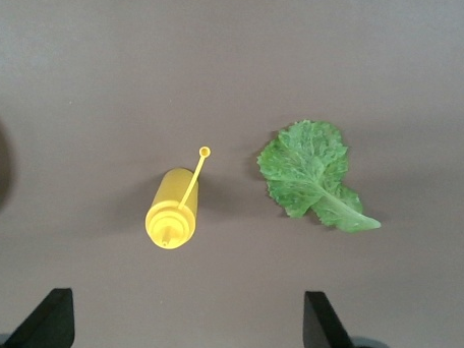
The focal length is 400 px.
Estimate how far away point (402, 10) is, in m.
0.474
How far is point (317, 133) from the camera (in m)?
0.491
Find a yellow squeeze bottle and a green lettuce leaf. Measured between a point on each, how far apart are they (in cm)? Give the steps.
Yellow squeeze bottle: pixel (173, 211), depth ≈ 36.5 cm
Green lettuce leaf: pixel (304, 165), depth ≈ 48.8 cm
Offset in the image plane ≈ 15.4 cm
Depth offset = 48.8 − 36.5 = 12.3 cm
Total distance = √(offset in the image plane² + depth offset²) = √(15.4² + 12.3²) = 19.7 cm
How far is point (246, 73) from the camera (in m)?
0.483
